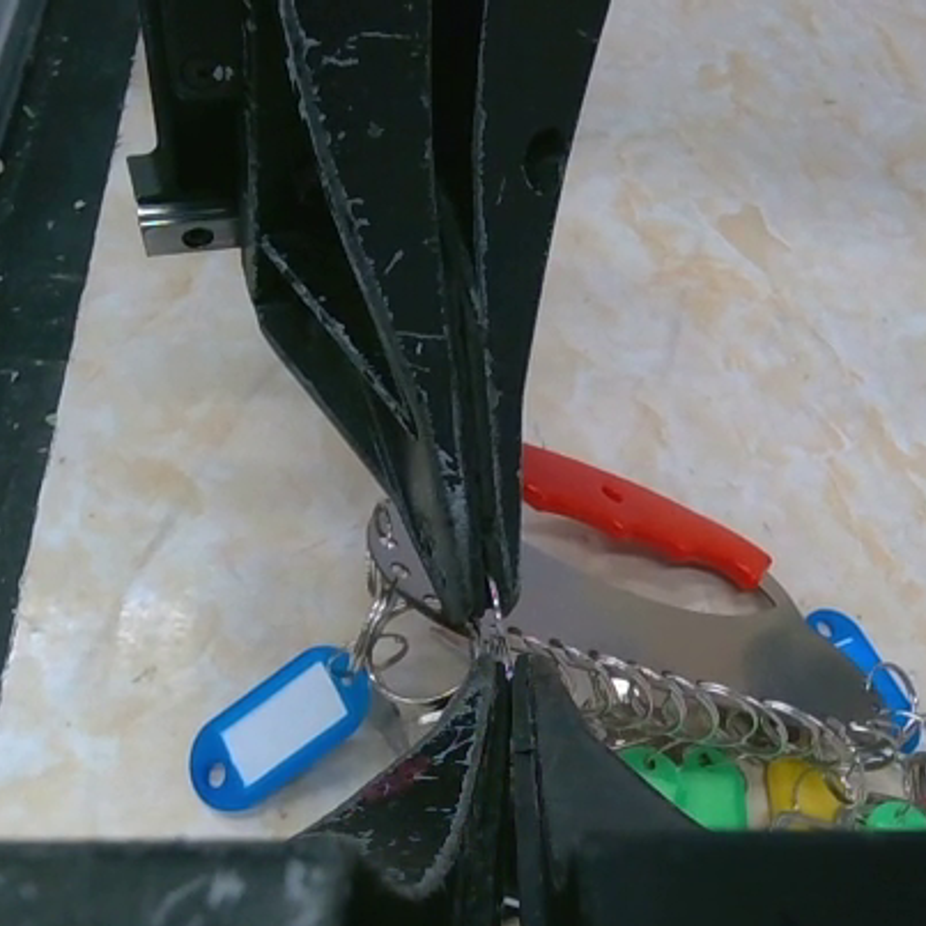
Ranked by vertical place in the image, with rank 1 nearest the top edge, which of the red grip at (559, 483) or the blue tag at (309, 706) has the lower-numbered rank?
the red grip

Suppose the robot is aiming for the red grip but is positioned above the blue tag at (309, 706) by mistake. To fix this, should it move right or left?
right

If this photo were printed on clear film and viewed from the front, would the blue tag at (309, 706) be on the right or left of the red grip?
left

